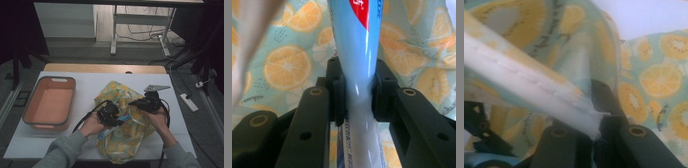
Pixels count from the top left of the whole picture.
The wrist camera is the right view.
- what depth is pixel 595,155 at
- 83 millimeters.
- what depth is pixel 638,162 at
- 62 millimeters.
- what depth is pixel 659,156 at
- 65 millimeters.
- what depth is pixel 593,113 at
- 86 millimeters.
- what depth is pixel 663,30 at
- 330 millimeters.
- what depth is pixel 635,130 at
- 80 millimeters.
